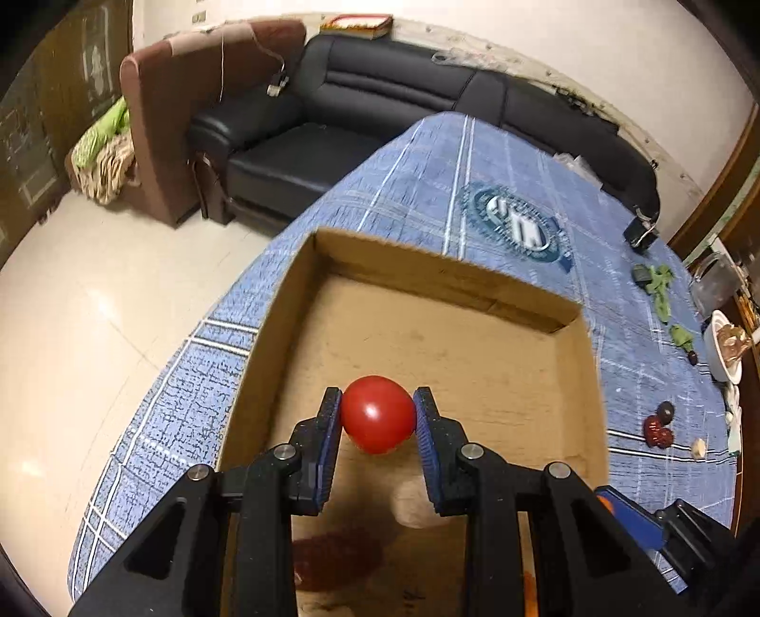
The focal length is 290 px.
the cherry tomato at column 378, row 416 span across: 2.8 cm
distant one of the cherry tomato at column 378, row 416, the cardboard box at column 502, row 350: The cardboard box
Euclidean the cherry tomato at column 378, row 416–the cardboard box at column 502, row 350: 12.7 cm
